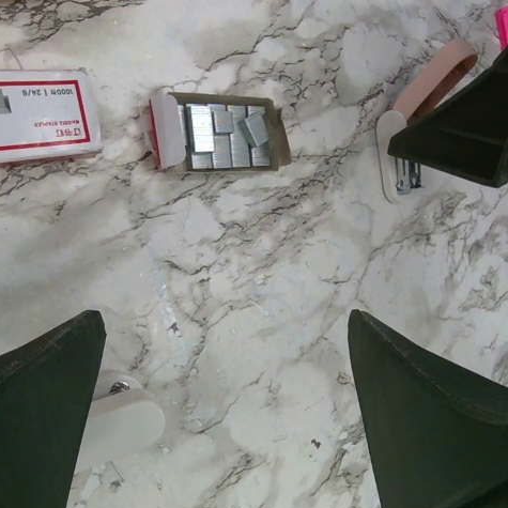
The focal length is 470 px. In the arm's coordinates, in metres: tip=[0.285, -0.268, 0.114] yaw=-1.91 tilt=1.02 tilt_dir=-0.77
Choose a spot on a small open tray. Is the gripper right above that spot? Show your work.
Small open tray: pixel (228, 133)
Where the gripper would land: (118, 301)
Error right in the image ≈ 0.057 m
Error up in the image ≈ 0.091 m
Image right, in the arm's axes = (cos(yaw), sin(yaw)) = (cos(-1.91), sin(-1.91)) = (-0.333, -0.943)
Image up, in the arm's axes = (-sin(yaw), cos(yaw)) = (0.943, -0.333)
Move = error right × image right + error up × image up = 0.057 × (-0.333, -0.943) + 0.091 × (0.943, -0.333) = (0.067, -0.084) m
Target = tip + move = (0.285, -0.268) + (0.067, -0.084) = (0.352, -0.352) m
Length of the move = √(0.067² + (-0.084)²) = 0.107 m
Lined up (within 0.02 m)? 0.107 ≥ 0.02, so no
